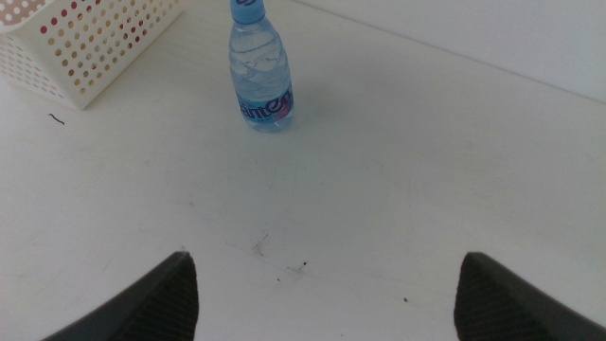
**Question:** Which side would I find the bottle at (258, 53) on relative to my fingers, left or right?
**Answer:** Left.

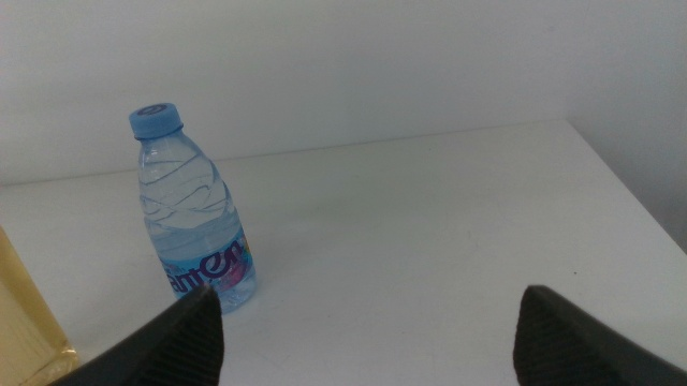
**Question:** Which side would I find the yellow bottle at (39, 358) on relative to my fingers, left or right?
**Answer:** Left.

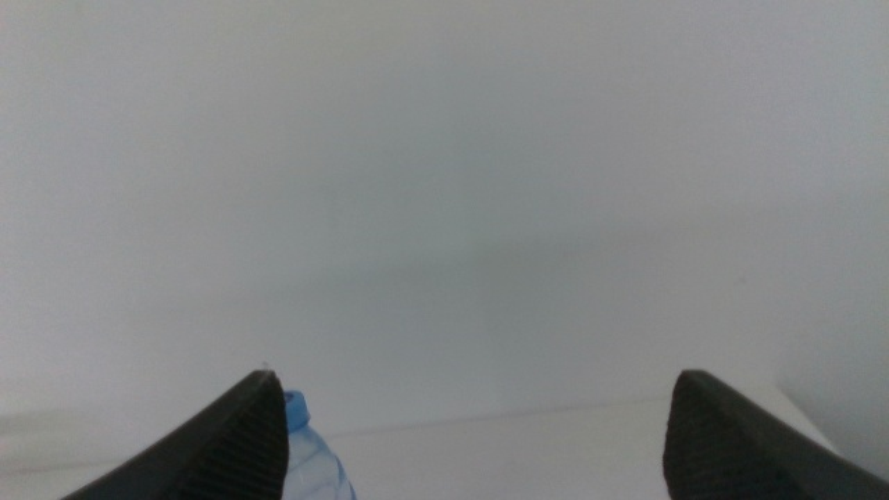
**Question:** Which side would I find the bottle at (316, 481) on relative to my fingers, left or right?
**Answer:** Left.

